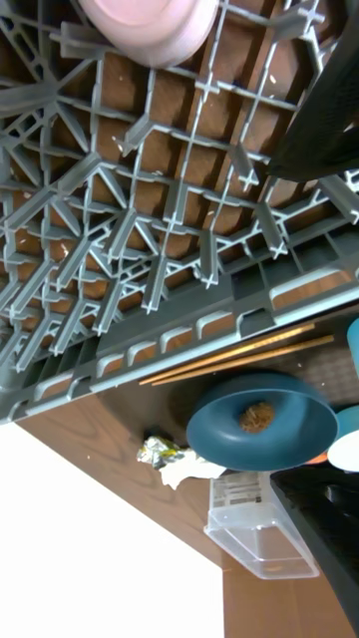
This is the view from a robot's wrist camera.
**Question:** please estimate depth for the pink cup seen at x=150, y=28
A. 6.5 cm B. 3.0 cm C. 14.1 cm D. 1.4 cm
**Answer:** C

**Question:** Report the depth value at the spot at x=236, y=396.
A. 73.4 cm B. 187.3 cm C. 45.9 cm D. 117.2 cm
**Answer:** C

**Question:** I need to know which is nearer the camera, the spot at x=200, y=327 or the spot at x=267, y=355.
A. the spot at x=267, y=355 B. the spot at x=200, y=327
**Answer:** B

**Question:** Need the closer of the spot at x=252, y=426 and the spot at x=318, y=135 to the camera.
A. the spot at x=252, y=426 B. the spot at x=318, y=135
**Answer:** B

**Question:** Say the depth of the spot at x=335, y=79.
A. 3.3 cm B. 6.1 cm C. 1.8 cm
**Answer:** B

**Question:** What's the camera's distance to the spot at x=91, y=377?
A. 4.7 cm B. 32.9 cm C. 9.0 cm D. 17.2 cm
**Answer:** B

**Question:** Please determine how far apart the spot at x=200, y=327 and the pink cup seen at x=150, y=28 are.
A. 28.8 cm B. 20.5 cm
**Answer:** B

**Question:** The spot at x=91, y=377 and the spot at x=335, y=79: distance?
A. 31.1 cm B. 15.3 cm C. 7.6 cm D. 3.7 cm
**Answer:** A

